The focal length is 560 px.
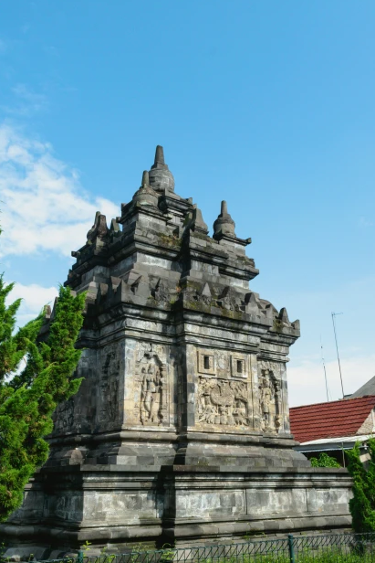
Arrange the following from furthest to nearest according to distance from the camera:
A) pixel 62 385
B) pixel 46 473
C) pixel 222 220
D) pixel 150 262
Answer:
pixel 222 220 > pixel 150 262 > pixel 46 473 > pixel 62 385

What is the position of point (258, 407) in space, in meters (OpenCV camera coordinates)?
(1.75, 3.08, 13.87)

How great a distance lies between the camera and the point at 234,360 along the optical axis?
13.6 metres

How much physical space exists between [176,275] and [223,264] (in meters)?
1.60

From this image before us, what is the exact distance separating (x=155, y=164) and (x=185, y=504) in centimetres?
1047

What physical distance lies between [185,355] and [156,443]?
6.63 ft

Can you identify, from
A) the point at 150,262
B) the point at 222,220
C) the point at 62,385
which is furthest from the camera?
the point at 222,220

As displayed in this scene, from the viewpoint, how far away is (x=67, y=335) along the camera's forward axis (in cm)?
986

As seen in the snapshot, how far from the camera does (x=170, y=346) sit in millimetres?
12997

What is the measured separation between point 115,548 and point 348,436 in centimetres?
1510

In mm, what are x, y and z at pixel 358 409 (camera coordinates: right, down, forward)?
(7283, 5469, 24138)

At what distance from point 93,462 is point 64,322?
3.61 meters

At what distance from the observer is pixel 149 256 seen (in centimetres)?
1448

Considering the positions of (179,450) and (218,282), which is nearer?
(179,450)

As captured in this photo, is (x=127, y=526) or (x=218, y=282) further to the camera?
(x=218, y=282)

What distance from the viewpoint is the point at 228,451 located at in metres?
12.5

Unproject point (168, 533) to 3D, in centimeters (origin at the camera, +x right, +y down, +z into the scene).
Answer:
(-35, 462, 1043)

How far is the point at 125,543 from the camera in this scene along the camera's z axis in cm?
1022

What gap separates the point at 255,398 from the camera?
13753 mm

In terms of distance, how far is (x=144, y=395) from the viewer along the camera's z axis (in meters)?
12.4

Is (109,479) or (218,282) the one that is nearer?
(109,479)

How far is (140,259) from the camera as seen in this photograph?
1432 centimetres

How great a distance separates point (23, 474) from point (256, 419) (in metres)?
6.66
